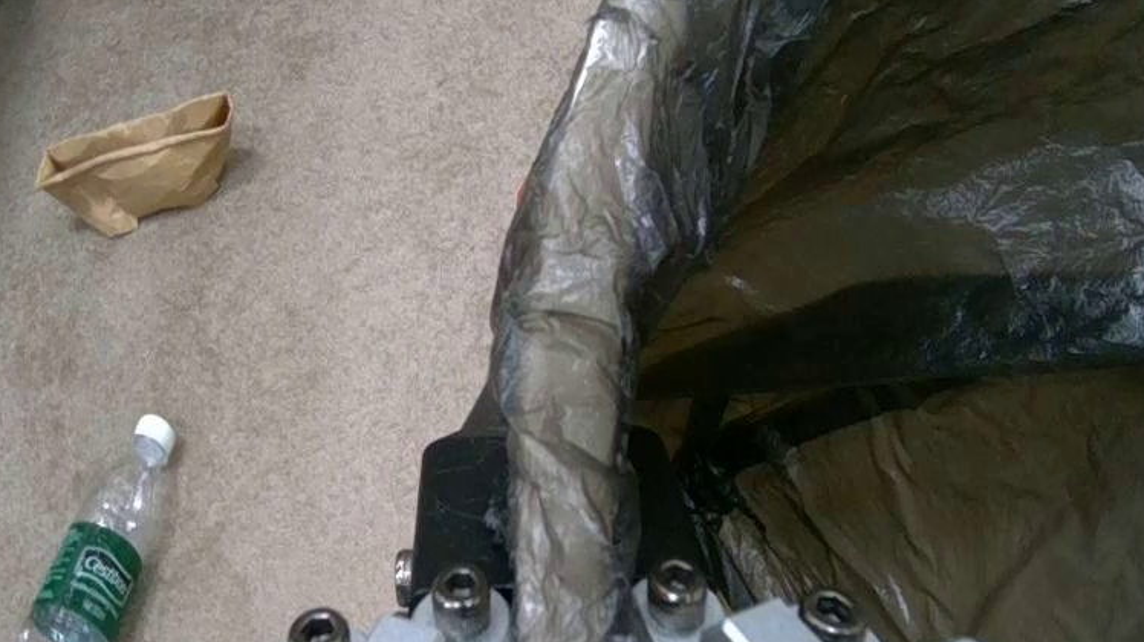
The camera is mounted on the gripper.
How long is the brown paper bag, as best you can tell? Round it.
approx. 17 centimetres
